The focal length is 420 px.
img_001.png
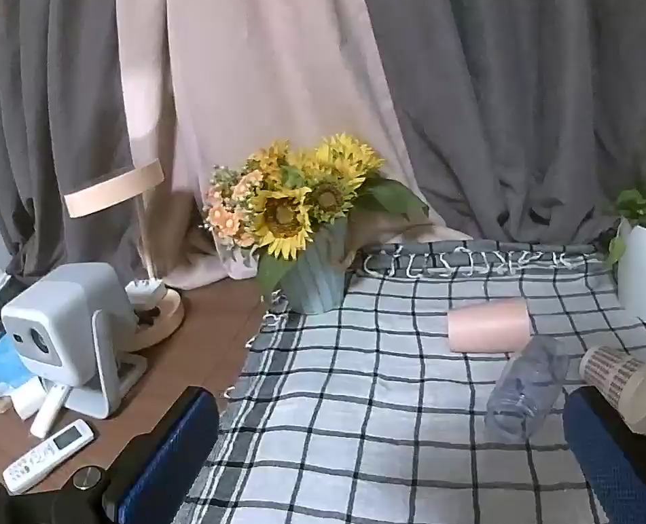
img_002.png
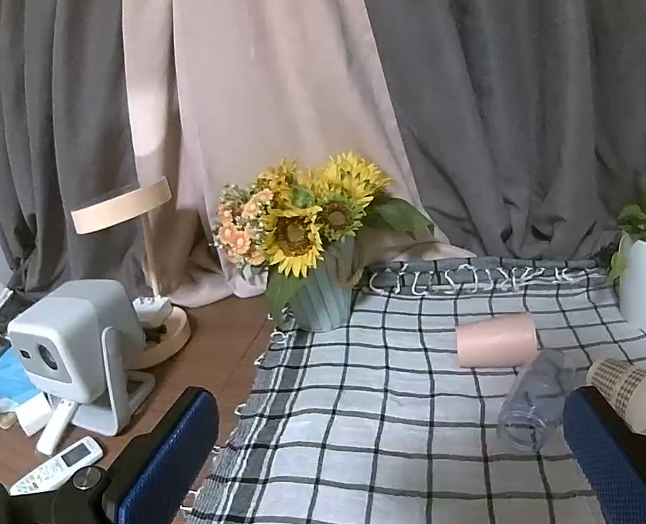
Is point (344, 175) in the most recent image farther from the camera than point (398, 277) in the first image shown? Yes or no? no
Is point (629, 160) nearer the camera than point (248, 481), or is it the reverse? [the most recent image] point (248, 481)
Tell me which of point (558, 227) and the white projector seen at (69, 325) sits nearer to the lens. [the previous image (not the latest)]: the white projector seen at (69, 325)
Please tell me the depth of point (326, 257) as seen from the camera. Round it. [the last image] 61 cm
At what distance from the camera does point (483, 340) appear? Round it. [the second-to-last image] 50 cm
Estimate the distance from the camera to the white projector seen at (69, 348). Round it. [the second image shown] 44 cm
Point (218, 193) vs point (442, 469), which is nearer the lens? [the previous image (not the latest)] point (442, 469)
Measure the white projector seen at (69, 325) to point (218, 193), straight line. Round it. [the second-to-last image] 27 cm
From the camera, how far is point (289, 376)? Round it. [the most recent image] 58 cm
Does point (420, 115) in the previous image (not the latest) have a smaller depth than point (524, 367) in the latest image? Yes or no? no
